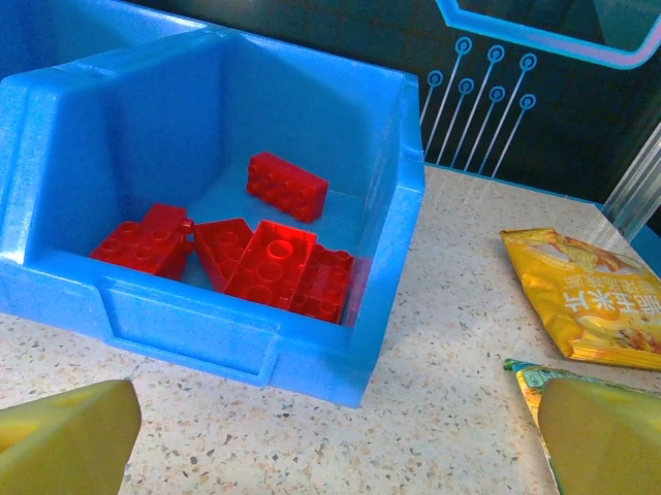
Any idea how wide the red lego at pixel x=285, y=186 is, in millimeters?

Maybe 34 mm.

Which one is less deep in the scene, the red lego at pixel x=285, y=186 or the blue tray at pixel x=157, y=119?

That's the blue tray.

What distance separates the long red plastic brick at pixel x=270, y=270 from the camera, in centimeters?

Close to 20.3 cm.

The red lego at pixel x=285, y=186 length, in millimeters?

Maybe 65 mm.

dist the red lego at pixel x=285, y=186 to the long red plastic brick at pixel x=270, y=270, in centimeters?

Around 11.7 cm.

